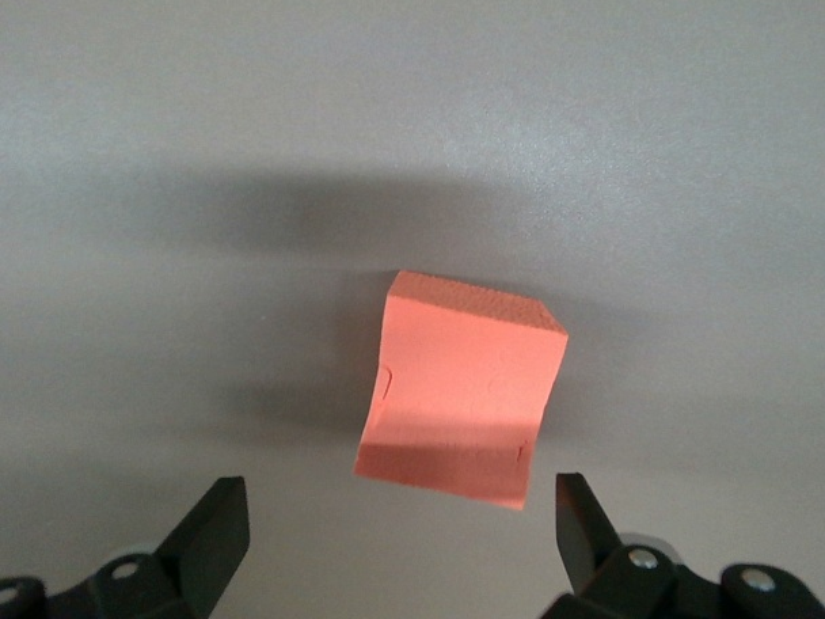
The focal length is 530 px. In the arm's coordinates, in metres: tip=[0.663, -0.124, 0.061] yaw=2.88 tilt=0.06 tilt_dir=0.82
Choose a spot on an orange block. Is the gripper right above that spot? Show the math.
Orange block: pixel (462, 390)
Spot straight below the gripper: (408, 450)
Offset right in the image: about 0.019 m
Offset up in the image: about 0.023 m
Image right, in the arm's axes = (cos(yaw), sin(yaw)) = (cos(2.88), sin(2.88)) = (-0.966, 0.259)
Image up, in the arm's axes = (-sin(yaw), cos(yaw)) = (-0.259, -0.966)
Move = offset right * image right + offset up * image up = 0.019 * (-0.966, 0.259) + 0.023 * (-0.259, -0.966) = (-0.024, -0.017) m
New position = tip + move = (0.663, -0.124) + (-0.024, -0.017) = (0.639, -0.141) m
Length of the move = sqrt((-0.024)^2 + (-0.017)^2) = 0.029 m
Lined up (within 0.02 m)? 0.029 >= 0.02, so no
